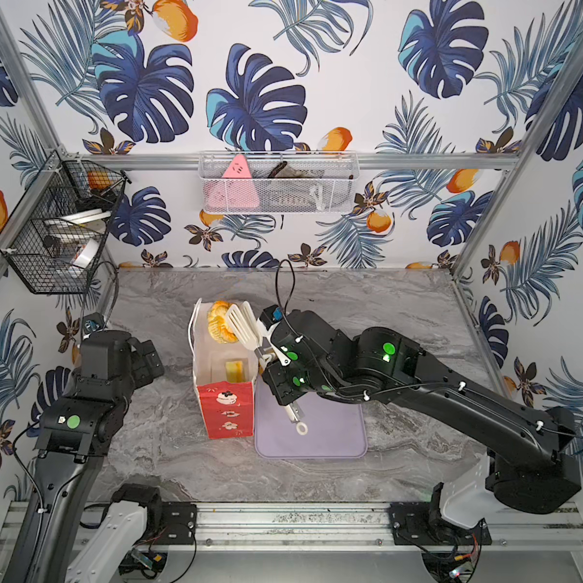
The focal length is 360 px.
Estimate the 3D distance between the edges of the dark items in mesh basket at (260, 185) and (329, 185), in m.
0.18
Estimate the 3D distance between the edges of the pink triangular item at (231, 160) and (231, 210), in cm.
11.9
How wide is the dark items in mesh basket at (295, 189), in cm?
11.1
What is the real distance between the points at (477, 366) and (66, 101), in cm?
124.6
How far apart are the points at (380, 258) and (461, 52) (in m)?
0.59
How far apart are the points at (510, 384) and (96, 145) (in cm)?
128.3
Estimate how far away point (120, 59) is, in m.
0.78
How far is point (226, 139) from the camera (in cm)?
92.7
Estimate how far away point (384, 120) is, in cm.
88.8
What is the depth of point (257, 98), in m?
0.85
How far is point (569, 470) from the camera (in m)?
0.39
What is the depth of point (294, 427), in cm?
61.3
